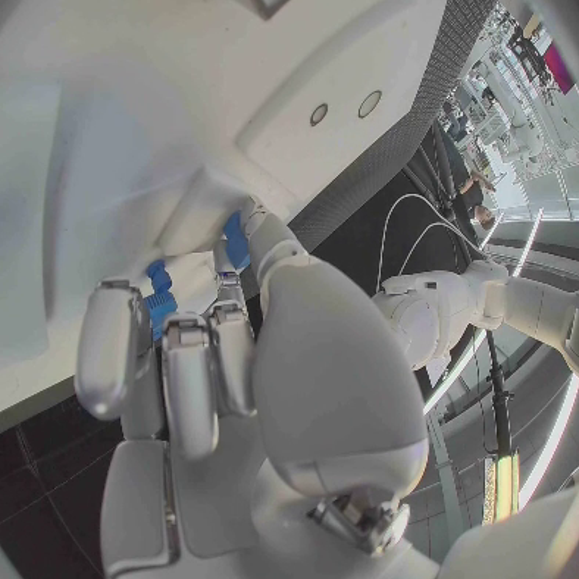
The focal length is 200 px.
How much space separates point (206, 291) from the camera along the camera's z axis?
0.791ft

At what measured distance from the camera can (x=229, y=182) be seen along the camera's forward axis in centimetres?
9.9

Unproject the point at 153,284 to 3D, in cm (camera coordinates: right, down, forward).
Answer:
(-9.0, -0.3, 11.1)

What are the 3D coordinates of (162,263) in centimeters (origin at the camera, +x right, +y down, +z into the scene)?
(-8.5, -1.4, 11.5)

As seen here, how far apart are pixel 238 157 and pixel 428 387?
1336 millimetres

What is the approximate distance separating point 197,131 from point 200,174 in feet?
0.07

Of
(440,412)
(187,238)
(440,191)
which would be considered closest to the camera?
(187,238)

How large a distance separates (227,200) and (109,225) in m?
0.07

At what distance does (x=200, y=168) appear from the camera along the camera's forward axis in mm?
81

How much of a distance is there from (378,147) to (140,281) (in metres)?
0.29

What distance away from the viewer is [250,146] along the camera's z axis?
0.274ft

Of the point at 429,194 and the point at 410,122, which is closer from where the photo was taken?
the point at 410,122

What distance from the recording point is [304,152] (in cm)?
11.8

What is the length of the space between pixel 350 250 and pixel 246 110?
706mm

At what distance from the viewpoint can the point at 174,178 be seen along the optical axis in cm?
7.4

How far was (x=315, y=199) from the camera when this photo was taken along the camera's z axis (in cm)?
23.9

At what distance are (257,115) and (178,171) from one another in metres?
0.04

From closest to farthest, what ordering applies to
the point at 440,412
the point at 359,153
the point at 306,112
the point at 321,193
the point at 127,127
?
the point at 127,127 → the point at 306,112 → the point at 359,153 → the point at 321,193 → the point at 440,412

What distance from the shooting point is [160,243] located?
3.85 inches

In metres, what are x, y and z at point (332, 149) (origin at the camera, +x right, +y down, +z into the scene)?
(0.036, -0.089, 0.140)

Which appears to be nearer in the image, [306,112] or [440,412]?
[306,112]

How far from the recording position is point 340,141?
0.449 feet

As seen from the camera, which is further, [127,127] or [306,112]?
[306,112]
